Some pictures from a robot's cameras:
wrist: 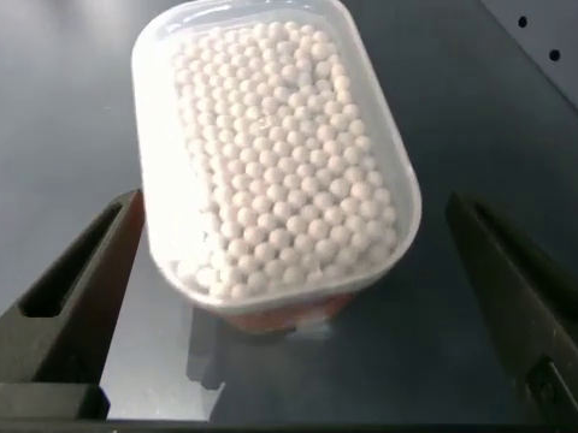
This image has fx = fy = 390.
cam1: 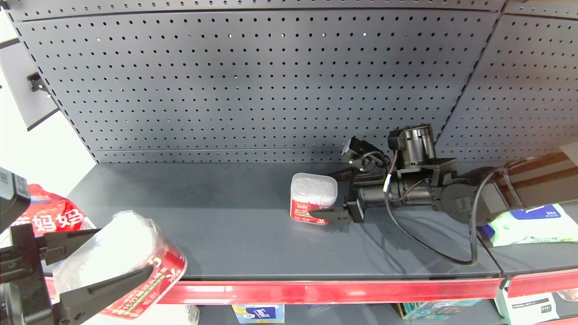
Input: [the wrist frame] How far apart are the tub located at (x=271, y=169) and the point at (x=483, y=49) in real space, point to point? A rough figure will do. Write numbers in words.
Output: one hundred eighty-six millimetres
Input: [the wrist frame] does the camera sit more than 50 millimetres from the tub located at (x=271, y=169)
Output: yep
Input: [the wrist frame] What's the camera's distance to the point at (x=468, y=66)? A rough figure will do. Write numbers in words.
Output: two hundred twenty-six millimetres
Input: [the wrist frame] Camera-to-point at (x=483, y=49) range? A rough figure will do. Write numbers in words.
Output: two hundred twenty-nine millimetres
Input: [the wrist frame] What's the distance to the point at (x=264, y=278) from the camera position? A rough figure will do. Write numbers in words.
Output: ninety-seven millimetres
